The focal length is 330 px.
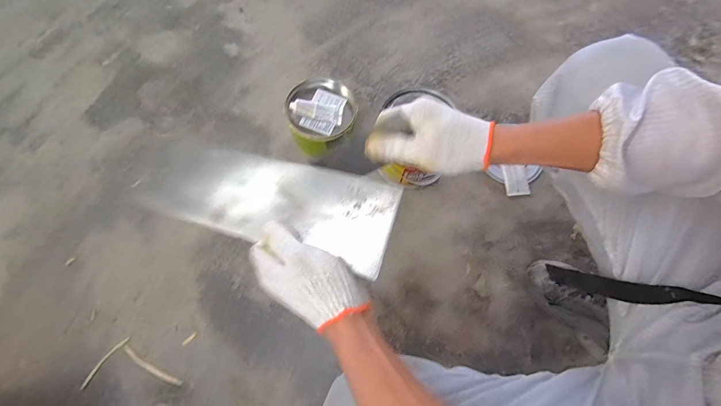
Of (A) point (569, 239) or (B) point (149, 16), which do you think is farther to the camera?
(B) point (149, 16)

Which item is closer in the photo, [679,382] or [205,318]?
[679,382]

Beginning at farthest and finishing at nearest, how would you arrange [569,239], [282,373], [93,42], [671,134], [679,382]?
1. [93,42]
2. [569,239]
3. [282,373]
4. [679,382]
5. [671,134]

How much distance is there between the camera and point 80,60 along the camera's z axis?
847 mm

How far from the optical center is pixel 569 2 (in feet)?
3.02

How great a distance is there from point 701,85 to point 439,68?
2.017ft

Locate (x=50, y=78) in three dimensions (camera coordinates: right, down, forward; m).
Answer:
(-0.775, -0.311, 0.829)

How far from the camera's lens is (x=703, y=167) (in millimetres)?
289

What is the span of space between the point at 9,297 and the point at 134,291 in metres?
0.25

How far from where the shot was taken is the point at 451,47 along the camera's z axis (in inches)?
34.34

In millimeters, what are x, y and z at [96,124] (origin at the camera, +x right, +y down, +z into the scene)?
(-636, -189, 799)

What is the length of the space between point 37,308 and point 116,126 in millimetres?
417

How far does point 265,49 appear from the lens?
2.751 feet

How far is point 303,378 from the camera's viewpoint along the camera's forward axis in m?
0.64

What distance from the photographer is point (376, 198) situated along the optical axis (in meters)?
0.34

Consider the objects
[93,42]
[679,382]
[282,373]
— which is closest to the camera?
[679,382]

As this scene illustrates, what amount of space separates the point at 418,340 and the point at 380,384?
1.323 feet

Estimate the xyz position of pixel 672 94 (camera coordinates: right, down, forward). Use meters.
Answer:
(0.279, -0.097, 0.296)

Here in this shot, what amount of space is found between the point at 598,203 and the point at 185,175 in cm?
53.9

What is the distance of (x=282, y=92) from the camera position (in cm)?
82.1

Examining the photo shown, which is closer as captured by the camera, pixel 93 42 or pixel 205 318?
pixel 205 318

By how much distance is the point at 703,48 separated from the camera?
88.5cm

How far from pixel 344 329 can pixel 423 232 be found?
1.477ft
